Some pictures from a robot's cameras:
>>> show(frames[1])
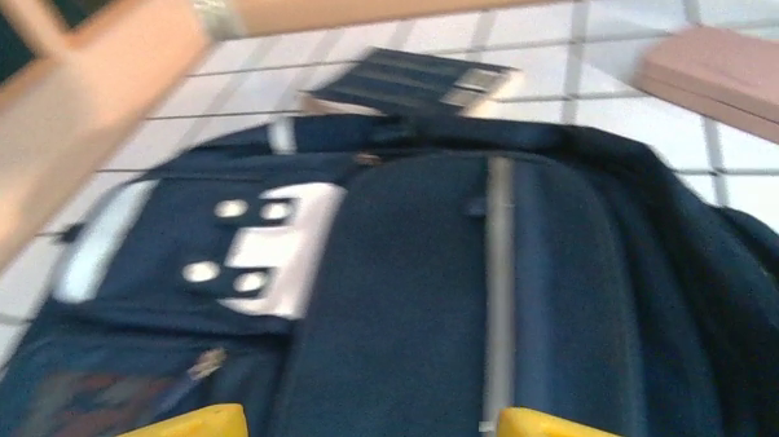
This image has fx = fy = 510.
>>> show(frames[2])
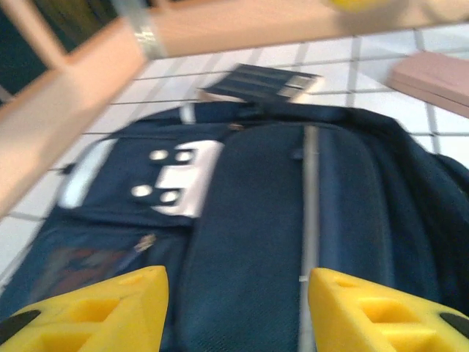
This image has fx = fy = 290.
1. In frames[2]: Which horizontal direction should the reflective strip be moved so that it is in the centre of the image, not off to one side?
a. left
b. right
b.
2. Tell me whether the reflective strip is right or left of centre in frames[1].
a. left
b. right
a.
